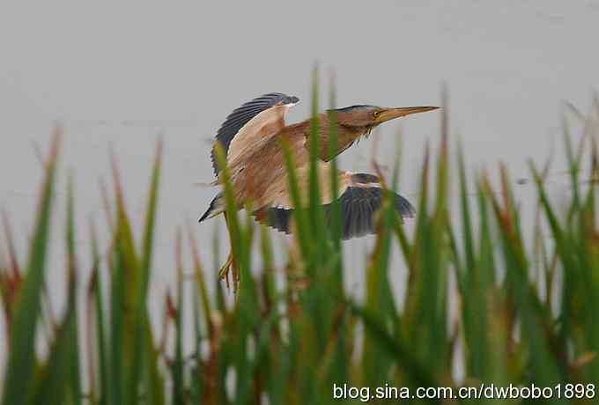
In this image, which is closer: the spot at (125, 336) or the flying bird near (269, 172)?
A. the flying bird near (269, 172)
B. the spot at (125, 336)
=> B
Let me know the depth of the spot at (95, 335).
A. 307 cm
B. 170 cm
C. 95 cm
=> C
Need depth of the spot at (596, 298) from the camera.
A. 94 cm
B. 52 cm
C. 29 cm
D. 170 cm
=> A
